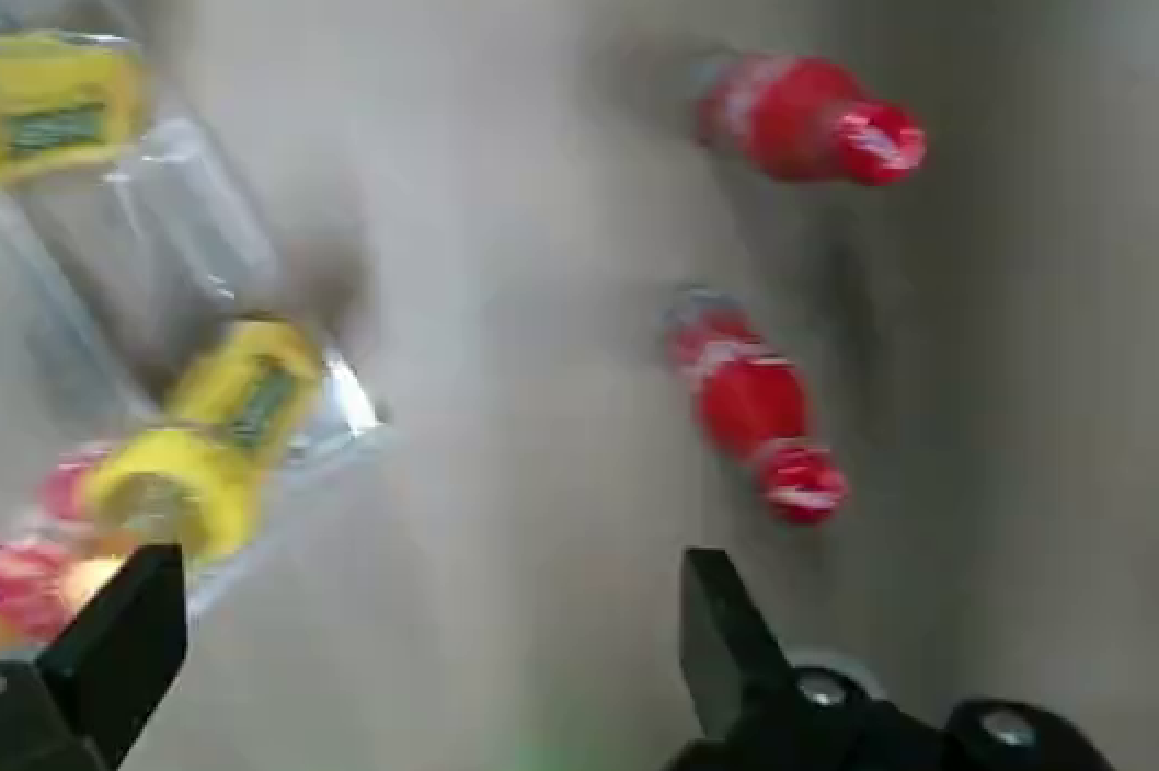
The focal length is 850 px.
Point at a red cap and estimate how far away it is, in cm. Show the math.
Pixel: (881, 143)
Edge pixels: (879, 104), (879, 185)
Apparent span = 185 - 104 = 81 px
Physical span ~ 2.9 cm
Depth = focal length * physical span / apparent span = 850 * 2.9 / 81 = 30.4 cm
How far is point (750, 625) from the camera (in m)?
0.111
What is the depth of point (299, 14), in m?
0.456
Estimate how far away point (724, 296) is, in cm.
49.2
